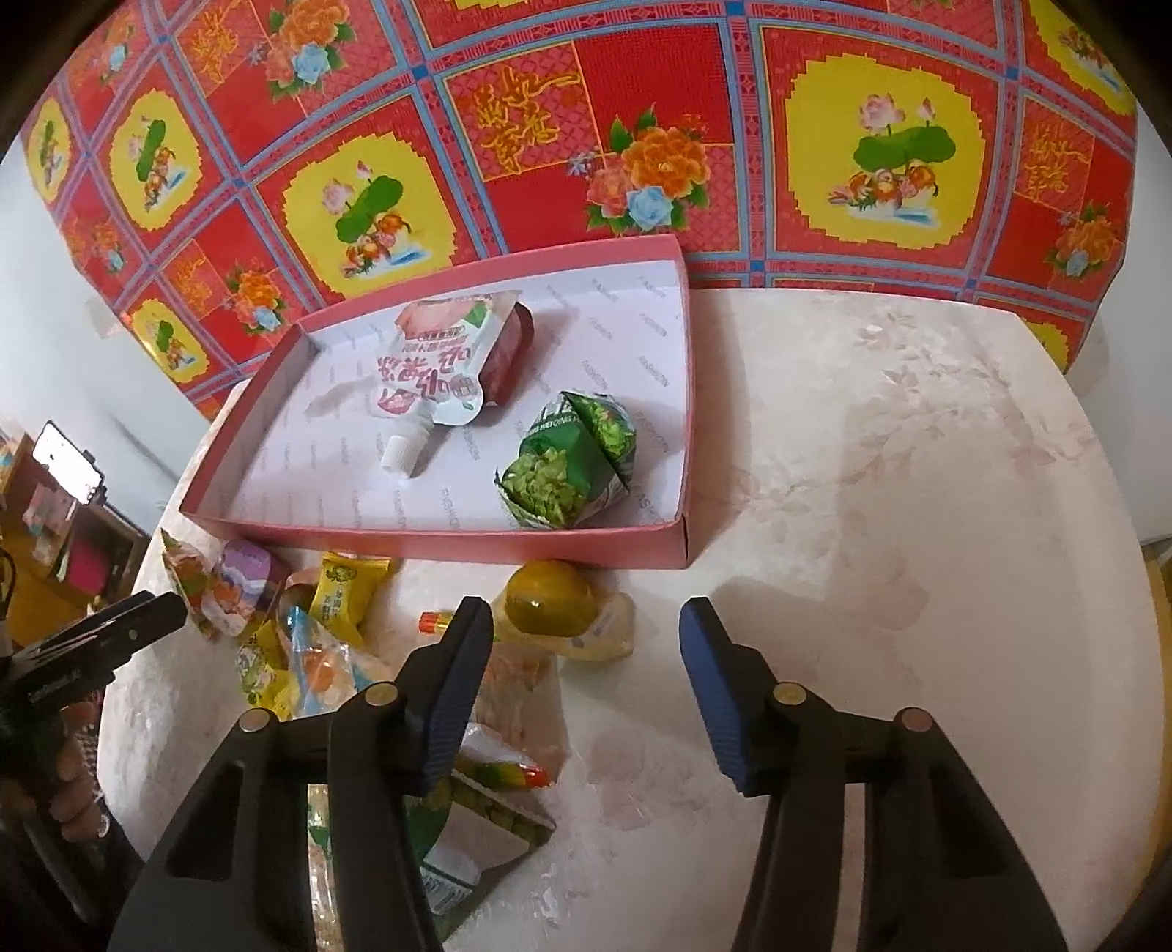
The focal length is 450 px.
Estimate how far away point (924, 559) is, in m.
0.120
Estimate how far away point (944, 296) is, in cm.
19.1
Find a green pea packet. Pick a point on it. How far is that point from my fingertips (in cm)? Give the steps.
Where the fingertips would meet: pixel (590, 613), depth ≈ 12.9 cm
Green pea packet: pixel (571, 467), depth ≈ 13.2 cm
Ahead = object depth - fingertip depth = 13.2 - 12.9 = 0.3 cm
Right of the fingertips ≈ -0.6 cm
Down from the fingertips ≈ -4.3 cm
Total distance = sqrt(ahead^2 + right^2 + down^2) = sqrt(0.3^2 + (-0.6)^2 + (-4.3)^2) = 4.4 cm
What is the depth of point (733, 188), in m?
0.180
